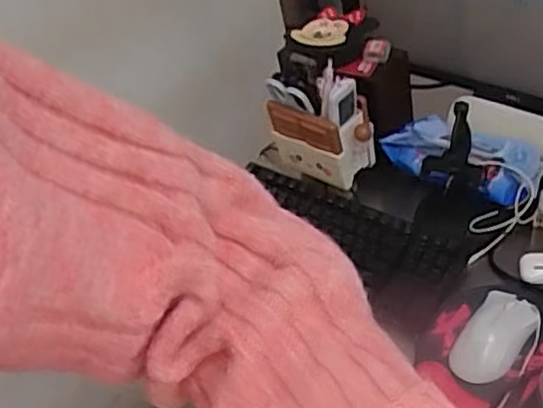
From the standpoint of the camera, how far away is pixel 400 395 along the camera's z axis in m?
0.332

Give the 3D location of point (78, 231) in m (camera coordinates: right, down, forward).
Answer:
(-0.075, 0.013, 0.297)

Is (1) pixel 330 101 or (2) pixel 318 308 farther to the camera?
(1) pixel 330 101

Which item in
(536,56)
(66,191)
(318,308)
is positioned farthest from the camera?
(536,56)

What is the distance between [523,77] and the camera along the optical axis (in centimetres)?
99.4

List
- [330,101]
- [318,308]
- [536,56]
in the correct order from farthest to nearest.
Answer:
[536,56] > [330,101] > [318,308]

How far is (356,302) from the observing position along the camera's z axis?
1.205ft

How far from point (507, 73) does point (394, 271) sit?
0.385m

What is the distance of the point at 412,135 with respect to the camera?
0.868 metres

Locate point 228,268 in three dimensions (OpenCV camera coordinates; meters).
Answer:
(-0.022, 0.036, 0.385)

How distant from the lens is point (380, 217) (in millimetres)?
847

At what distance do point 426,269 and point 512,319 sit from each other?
4.86 inches

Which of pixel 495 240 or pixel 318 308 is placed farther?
pixel 495 240

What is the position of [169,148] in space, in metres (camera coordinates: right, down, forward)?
(-0.044, -0.024, 0.332)

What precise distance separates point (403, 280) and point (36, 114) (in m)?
0.580

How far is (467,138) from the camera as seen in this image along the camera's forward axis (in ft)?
2.606

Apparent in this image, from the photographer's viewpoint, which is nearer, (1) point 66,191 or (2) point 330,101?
(1) point 66,191

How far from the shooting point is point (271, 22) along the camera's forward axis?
0.879m

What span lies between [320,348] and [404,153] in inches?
22.57

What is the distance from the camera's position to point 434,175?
840 millimetres

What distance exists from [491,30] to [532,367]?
461 mm

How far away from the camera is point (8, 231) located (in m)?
0.266
